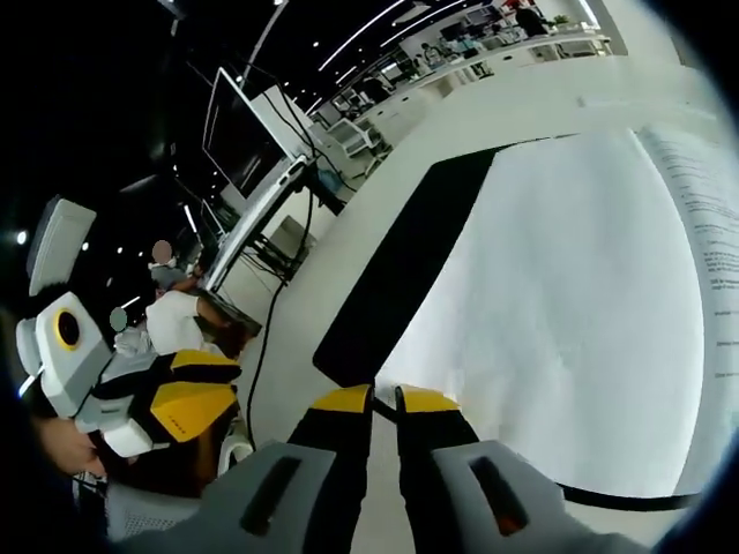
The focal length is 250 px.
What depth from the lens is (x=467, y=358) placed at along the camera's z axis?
130 mm

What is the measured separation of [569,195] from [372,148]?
305.8 centimetres

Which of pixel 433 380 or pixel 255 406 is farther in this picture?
pixel 255 406

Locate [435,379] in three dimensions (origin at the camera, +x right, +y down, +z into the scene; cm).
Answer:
(3.4, 5.8, 13.5)

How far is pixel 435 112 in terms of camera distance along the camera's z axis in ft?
1.925

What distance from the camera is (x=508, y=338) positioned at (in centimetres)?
11.9

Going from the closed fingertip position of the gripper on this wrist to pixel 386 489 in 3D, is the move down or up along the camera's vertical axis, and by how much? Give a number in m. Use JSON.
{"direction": "down", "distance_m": 0.062}

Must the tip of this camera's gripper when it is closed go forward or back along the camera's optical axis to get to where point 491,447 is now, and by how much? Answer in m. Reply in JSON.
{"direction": "back", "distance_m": 0.071}

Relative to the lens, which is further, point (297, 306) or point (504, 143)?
point (297, 306)

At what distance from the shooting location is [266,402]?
237 millimetres

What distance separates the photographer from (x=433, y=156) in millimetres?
360

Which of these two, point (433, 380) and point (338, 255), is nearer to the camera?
point (433, 380)

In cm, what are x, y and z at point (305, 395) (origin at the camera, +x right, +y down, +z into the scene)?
(-6.9, 10.6, 20.4)

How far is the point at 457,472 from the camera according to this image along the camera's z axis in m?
0.045

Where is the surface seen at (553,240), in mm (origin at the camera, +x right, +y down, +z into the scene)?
(116, -28, 131)

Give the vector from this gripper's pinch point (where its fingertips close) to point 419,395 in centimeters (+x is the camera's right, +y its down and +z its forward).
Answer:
(1.4, -1.2, -2.8)

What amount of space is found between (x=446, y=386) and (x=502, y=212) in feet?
0.478

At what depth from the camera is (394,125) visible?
88.38 inches

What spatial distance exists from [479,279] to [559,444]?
0.388ft

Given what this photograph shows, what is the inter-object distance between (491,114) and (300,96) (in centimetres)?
533.9

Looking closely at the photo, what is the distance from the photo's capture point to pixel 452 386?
0.125 metres

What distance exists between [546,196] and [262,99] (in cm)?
489.0

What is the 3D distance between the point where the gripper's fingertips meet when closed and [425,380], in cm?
2.8

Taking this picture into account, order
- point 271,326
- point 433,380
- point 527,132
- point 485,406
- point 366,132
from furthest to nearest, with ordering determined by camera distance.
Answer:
point 366,132, point 271,326, point 527,132, point 433,380, point 485,406

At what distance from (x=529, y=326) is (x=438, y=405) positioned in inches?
2.73

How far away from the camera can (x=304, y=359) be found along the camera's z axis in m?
0.241

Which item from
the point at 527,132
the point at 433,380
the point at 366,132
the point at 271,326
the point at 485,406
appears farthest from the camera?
the point at 366,132
